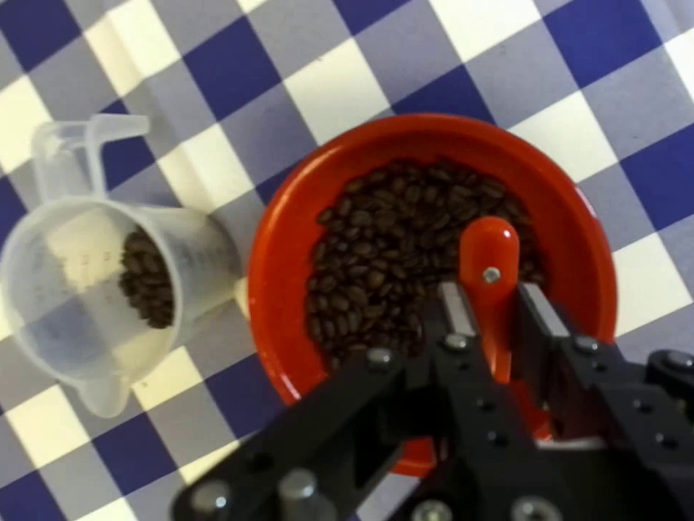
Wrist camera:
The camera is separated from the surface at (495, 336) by 0.158 m.
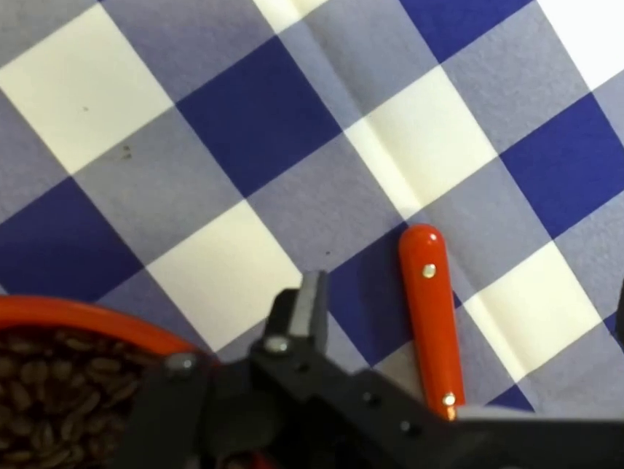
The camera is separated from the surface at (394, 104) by 0.193 m.
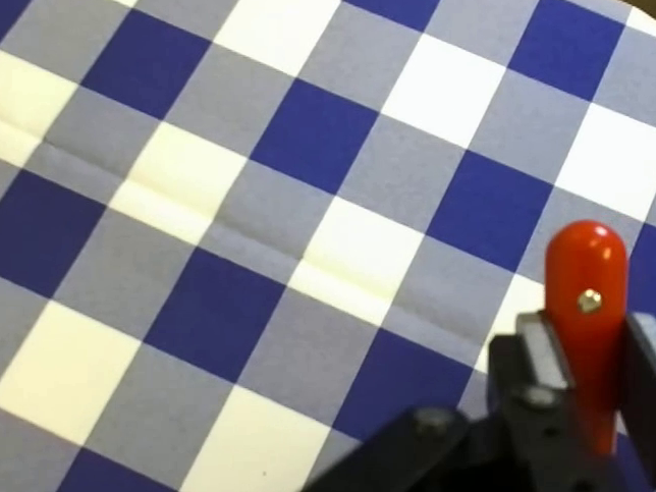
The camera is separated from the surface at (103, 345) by 0.310 m.
